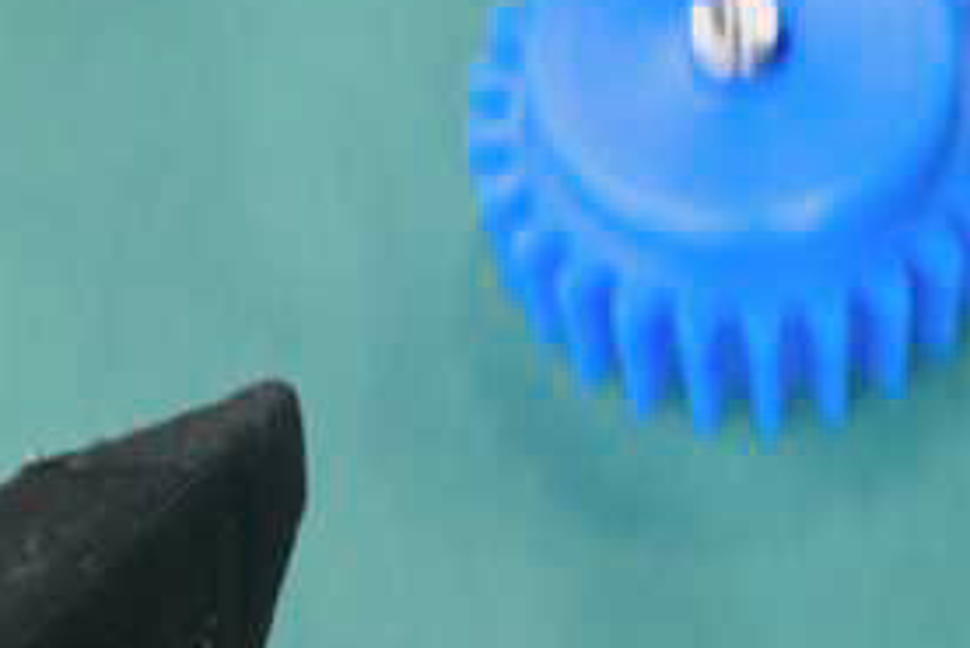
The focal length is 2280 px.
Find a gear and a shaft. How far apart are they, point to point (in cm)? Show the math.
Gear: at (751, 148), depth ≈ 29.8 cm
Shaft: at (737, 26), depth ≈ 30.2 cm
Difference across the image ≈ 1.7 cm
Depth difference = 30.2 - 29.8 = 0.4 cm
Straight-line distance = √(difference across the image² + depth difference²) = √(1.7² + 0.4²) = 1.7 cm
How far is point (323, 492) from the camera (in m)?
0.328
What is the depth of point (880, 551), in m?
0.319
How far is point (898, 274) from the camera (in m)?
0.306
